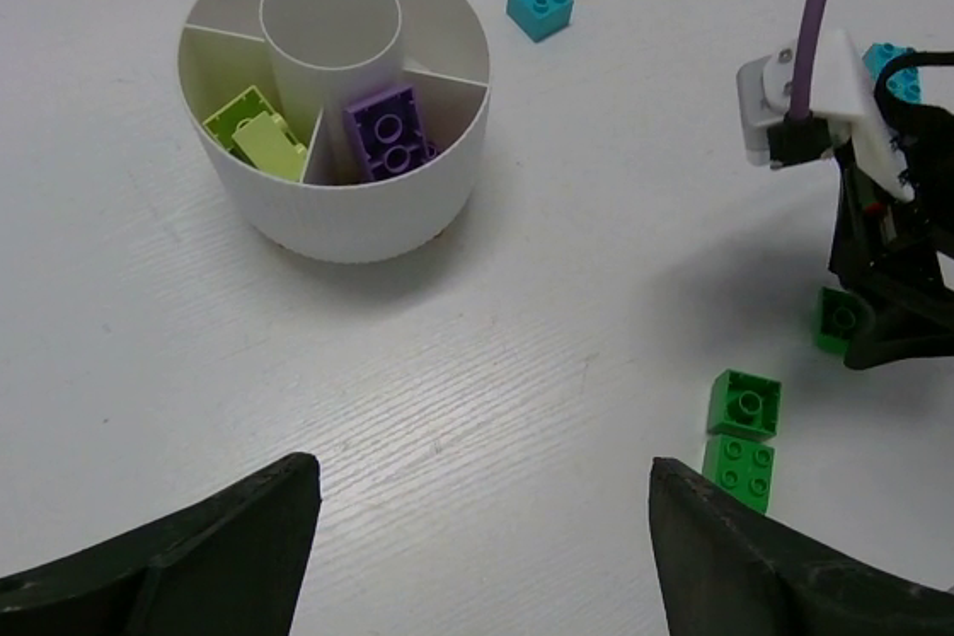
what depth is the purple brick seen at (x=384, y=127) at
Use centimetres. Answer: 30.7
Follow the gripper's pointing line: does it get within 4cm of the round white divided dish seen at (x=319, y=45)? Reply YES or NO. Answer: NO
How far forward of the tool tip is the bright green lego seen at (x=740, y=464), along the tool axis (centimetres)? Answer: 11.6
